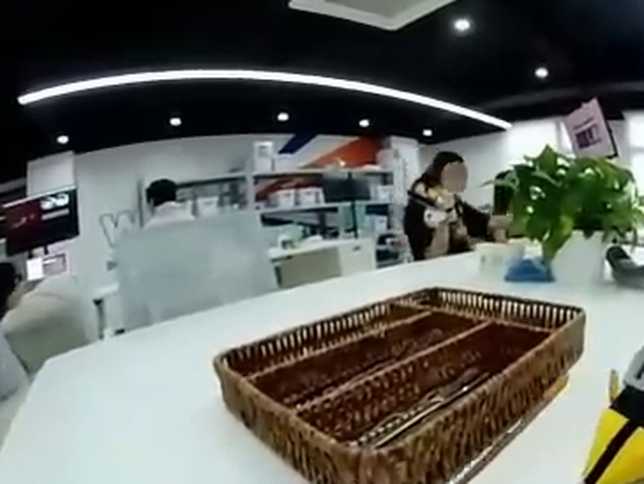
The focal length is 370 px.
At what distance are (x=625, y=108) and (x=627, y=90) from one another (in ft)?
1.95

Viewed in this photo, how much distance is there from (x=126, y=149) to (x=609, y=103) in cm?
594.8

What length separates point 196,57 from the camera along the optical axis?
3.05 metres

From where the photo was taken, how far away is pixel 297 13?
2619mm

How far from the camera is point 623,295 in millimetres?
551

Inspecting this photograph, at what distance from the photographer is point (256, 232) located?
111.5 cm

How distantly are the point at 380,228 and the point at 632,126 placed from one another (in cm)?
353.5

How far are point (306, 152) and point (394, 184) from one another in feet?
4.42

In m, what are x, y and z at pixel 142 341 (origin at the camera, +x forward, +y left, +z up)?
(0.683, 0.375, -0.177)

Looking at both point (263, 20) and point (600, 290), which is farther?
point (263, 20)

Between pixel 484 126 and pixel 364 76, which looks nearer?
pixel 364 76

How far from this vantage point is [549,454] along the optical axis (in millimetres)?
184

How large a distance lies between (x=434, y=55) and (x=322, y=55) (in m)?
1.11

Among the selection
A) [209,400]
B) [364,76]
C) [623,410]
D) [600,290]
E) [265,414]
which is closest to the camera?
[623,410]

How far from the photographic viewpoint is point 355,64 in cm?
361.8

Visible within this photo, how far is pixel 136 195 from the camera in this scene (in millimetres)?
4174

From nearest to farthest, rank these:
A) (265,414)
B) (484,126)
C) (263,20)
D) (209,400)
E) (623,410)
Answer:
(623,410), (265,414), (209,400), (263,20), (484,126)

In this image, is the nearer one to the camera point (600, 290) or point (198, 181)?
point (600, 290)

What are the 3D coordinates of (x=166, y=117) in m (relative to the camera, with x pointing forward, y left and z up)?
(4.265, 1.989, 1.631)

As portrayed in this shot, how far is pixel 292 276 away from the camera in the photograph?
129.70 inches

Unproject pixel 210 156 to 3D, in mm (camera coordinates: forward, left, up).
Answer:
(4658, 1464, 1150)

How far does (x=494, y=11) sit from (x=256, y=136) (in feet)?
10.95

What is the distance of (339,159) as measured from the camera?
525.6cm
